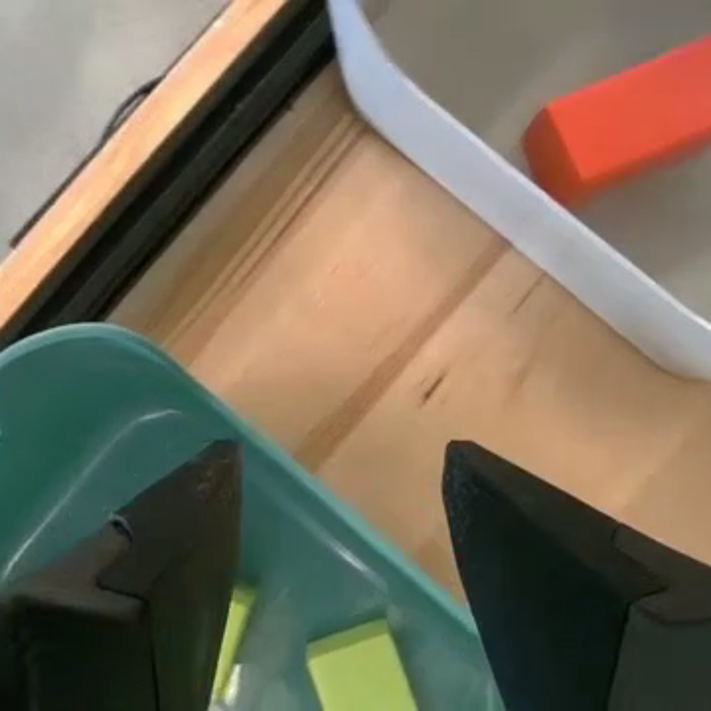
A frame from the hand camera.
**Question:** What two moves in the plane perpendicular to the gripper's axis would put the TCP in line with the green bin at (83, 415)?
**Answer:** The sideways and vertical offset from the gripper's axis to the green bin at (83, 415) is 8.0 centimeters left and 3.3 centimeters down.

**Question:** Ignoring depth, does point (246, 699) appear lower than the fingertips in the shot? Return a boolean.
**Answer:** True.

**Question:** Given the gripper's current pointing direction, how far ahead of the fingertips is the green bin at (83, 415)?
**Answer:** Something like 9.3 centimeters.

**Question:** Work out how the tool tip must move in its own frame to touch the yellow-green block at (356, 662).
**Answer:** The gripper should go 0.9 centimeters right, 10.6 centimeters down and 6.3 centimeters forward.

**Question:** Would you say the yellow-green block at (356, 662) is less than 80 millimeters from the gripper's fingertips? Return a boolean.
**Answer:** false

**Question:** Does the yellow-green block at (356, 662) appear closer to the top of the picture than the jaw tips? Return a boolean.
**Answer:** False.

